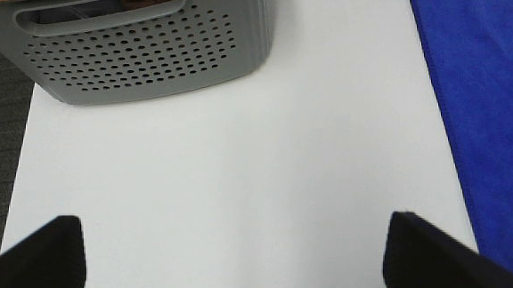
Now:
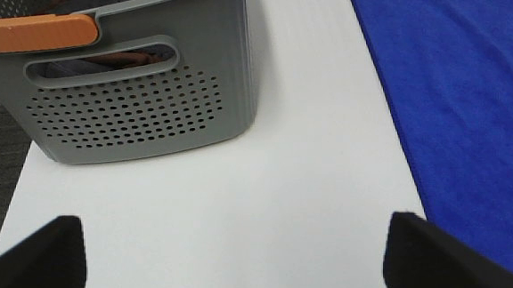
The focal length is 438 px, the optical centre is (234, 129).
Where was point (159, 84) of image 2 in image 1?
[165, 25]
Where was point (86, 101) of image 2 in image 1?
[87, 46]
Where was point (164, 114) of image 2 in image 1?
[172, 55]
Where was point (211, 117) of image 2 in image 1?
[224, 56]
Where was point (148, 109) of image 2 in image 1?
[155, 52]
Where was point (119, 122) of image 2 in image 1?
[125, 65]
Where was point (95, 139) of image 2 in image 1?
[101, 82]
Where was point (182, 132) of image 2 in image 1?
[193, 71]
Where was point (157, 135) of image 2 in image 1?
[166, 76]
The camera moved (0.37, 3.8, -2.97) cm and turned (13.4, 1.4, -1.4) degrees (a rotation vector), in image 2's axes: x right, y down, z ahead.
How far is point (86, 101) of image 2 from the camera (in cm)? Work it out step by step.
Match in image 1: (87, 46)
Lens distortion: small
Without the rotation = (87, 46) rotated by (-13.4, -1.4, 1.4) degrees = (78, 146)
Disparity in y = 146 − 101 = 45 px
Pixels from centre = 146 − 129 = 17 px
Depth = (focal length × move down − pixels from centre × move ahead) ÷ disparity = (438 × 3.8 − 17 × (-2.97)) ÷ 45 = (1664.4 − (-50.49)) ÷ 45 = 1714.89 ÷ 45 = 38.1 cm
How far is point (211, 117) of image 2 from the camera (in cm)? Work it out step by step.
Match in image 1: (224, 56)
Lens distortion: small
Without the rotation = (224, 56) rotated by (-13.4, -1.4, 1.4) degrees = (214, 159)
Disparity in y = 159 − 117 = 42 px
Pixels from centre = 159 − 129 = 30 px
Depth = (focal length × move down − pixels from centre × move ahead) ÷ disparity = (438 × 3.8 − 30 × (-2.97)) ÷ 42 = (1664.4 − (-89.1)) ÷ 42 = 1753.5 ÷ 42 = 41.8 cm
